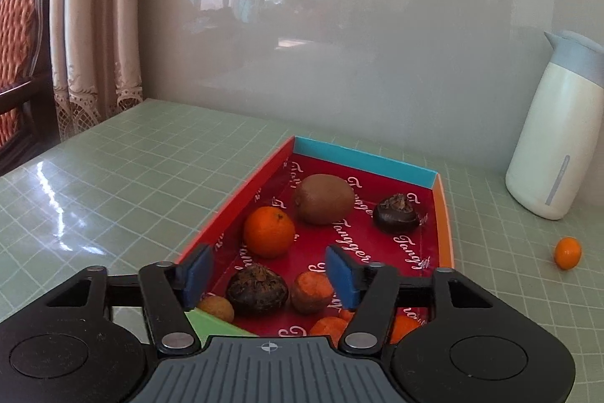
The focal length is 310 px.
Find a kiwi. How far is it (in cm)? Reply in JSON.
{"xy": [324, 198], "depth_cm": 27.8}
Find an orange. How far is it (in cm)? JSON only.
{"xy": [268, 232], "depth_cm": 23.8}
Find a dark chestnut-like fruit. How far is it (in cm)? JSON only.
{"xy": [257, 291], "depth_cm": 19.6}
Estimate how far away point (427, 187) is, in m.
0.299
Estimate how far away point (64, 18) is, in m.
0.471
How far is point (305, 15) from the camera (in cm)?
46.3
